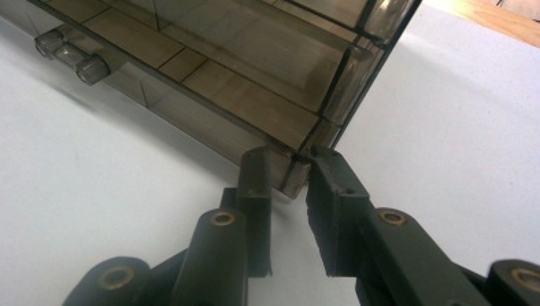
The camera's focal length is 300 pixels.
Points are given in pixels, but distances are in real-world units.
The segment joining the spot at pixel (100, 231) and the spot at pixel (272, 297) has a length of 6.8 cm.
The z-distance from the camera to the spot at pixel (100, 231) is 11.0 cm.
Of the pair the spot at pixel (532, 257) and the spot at pixel (89, 59), the one farther out is the spot at pixel (532, 257).
The camera is separated from the spot at pixel (272, 297) by 10.7 cm.
From the spot at pixel (70, 250) to the spot at pixel (532, 257) it is 18.8 cm.
